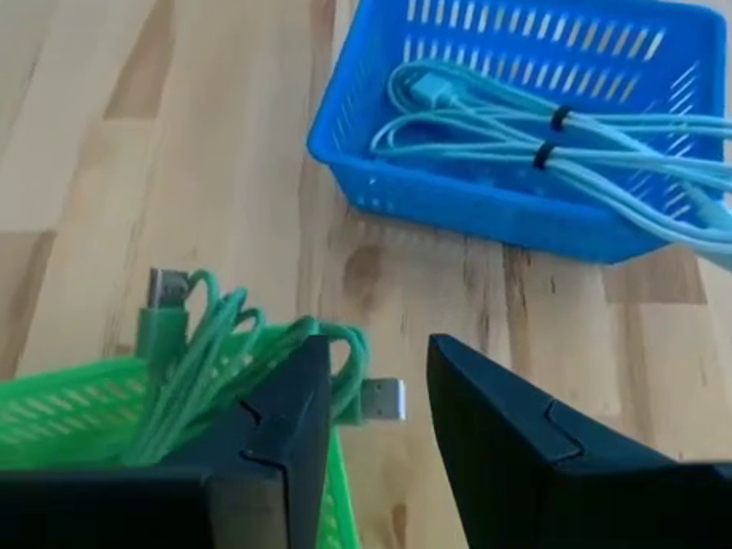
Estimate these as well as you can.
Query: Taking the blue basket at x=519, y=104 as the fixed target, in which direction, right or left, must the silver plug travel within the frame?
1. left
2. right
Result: 2
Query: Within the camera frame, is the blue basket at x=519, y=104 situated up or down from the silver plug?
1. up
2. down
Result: 1
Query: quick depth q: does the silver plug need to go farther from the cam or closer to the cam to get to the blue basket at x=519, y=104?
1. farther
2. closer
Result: 1
